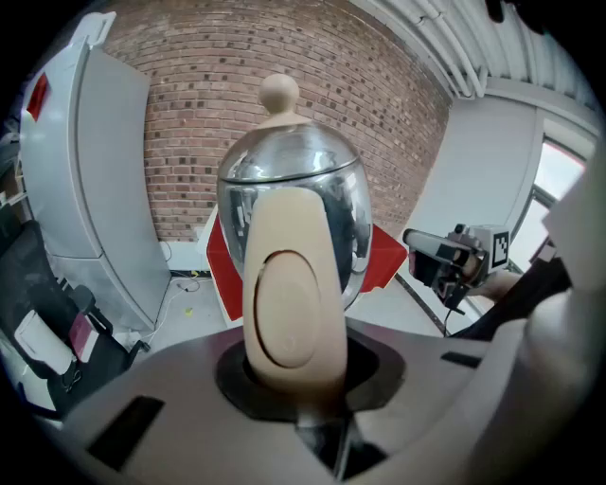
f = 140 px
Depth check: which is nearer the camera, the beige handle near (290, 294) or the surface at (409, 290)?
beige handle near (290, 294)

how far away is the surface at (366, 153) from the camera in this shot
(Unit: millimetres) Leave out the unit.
1032

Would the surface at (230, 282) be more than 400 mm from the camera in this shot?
yep

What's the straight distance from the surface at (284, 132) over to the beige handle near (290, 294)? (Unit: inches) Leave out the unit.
4.0

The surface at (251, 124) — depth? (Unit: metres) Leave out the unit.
0.698

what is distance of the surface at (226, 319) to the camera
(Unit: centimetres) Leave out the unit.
83.4

